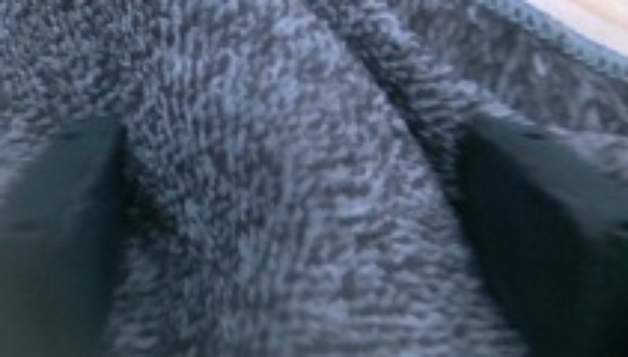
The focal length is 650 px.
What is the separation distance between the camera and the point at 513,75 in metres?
0.117

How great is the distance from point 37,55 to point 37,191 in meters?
0.032

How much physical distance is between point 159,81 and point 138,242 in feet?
0.076

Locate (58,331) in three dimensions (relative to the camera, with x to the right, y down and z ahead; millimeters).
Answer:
(-27, 16, 67)

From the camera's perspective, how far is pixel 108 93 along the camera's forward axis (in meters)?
0.093

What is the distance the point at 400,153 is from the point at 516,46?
42mm

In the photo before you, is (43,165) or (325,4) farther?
(325,4)

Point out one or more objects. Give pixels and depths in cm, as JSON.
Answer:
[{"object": "bunched grey terry cloth", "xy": [263, 141], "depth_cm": 8.6}]

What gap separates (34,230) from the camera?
0.066 metres

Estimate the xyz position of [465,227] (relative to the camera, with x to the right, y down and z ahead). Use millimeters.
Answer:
(21, 7, 96)

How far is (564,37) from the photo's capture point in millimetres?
122

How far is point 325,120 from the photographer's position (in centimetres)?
8.8

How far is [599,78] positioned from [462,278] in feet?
0.163

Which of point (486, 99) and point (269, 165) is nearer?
point (269, 165)

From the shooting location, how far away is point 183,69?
0.090m

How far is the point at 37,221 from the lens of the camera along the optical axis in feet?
0.220

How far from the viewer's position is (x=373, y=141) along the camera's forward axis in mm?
90

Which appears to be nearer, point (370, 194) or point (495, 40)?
point (370, 194)
